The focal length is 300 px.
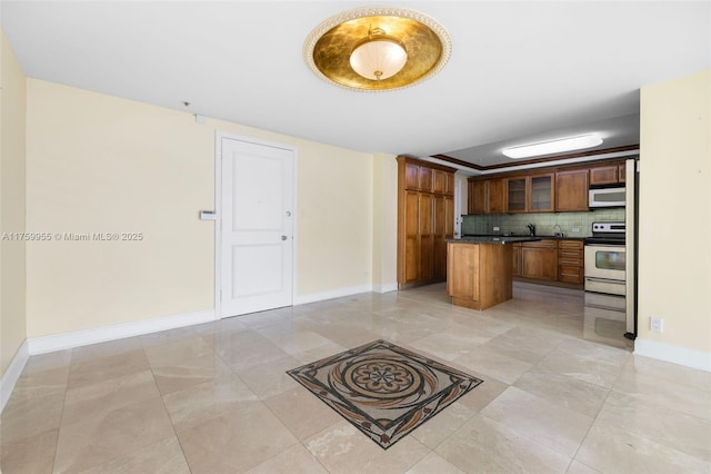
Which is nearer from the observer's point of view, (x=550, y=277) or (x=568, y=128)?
(x=568, y=128)

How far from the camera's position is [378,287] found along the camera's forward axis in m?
5.31

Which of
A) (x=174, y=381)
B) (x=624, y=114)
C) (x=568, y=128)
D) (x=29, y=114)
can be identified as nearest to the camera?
(x=174, y=381)

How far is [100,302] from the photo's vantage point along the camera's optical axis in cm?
293

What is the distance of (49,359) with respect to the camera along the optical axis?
2.53 meters

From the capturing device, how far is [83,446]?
61.0 inches

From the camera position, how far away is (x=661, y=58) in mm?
2232

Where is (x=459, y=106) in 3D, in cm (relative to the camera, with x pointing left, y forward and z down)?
(-109, 314, -137)

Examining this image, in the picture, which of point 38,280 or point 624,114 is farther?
point 624,114

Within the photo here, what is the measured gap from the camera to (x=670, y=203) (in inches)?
101

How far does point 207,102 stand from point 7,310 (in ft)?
7.74

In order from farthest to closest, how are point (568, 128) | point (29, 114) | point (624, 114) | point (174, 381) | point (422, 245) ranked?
point (422, 245) → point (568, 128) → point (624, 114) → point (29, 114) → point (174, 381)

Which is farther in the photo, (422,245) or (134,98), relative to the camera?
(422,245)

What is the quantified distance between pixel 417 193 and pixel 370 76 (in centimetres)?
367

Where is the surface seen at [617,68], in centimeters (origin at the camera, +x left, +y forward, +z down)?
(-209, 238, -134)

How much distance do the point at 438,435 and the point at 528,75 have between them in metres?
2.77

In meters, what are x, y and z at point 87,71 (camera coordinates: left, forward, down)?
(2.25, 2.51, -1.39)

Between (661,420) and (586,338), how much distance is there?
1412 millimetres

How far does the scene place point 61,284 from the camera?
2.75 metres

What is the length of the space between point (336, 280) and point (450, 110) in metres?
3.00

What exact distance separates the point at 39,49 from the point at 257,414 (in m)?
3.03

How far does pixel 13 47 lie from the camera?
2174 millimetres

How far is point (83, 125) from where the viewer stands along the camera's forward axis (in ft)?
9.34
